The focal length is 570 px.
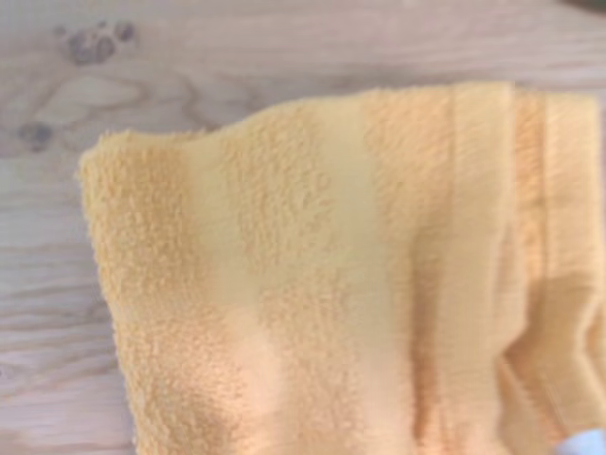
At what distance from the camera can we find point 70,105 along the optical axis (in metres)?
0.206

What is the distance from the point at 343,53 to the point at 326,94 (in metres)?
0.018

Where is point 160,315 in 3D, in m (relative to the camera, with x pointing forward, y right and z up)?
(0.156, -0.041, -0.023)

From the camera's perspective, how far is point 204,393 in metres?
0.157

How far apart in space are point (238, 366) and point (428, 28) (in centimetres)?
14.7

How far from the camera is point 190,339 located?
0.513 ft

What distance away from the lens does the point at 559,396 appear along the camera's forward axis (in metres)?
0.172

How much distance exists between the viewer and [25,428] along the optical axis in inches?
7.20

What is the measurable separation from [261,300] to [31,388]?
0.286 ft

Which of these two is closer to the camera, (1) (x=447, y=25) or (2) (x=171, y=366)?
(2) (x=171, y=366)

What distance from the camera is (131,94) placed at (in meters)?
0.208

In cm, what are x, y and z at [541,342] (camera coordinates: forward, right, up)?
(17.5, 7.0, -3.4)

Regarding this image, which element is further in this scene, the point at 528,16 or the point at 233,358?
the point at 528,16

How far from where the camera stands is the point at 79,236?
0.196 metres

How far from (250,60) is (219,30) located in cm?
1.7

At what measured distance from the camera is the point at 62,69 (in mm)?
209

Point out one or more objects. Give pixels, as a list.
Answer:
- towel (350, 274)
